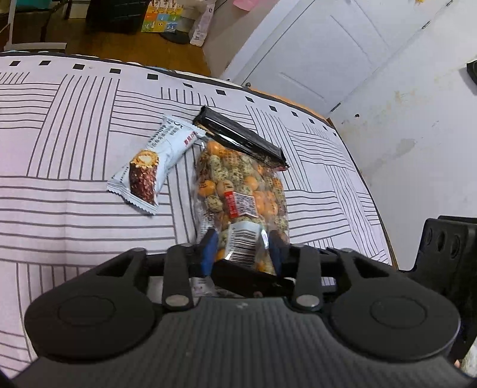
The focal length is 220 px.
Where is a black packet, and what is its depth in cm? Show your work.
Pixel: (238, 137)
Edges: (196, 115), (288, 165)
Span in the image = sqrt((288 - 196)**2 + (165 - 115)**2) = 105 px
Physical span ~ 12.6 cm
Distance = focal length * physical span / span in the image = 220 * 12.6 / 105 = 26.4 cm
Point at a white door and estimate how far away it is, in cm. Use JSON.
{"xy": [328, 51], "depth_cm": 110.1}
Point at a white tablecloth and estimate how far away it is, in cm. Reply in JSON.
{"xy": [74, 179], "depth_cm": 14.7}
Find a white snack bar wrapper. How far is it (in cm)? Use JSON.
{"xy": [152, 167], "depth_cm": 16.2}
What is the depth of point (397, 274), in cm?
6.4
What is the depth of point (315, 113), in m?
0.525
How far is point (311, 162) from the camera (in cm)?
35.7
